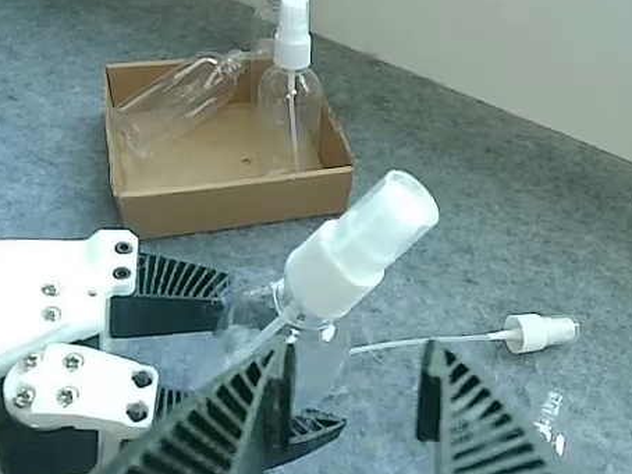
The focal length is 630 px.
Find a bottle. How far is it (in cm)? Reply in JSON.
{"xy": [290, 88], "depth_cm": 39.0}
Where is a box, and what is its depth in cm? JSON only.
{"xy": [159, 195], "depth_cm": 38.2}
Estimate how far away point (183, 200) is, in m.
0.390
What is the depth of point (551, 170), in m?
0.506
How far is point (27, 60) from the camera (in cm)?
53.6
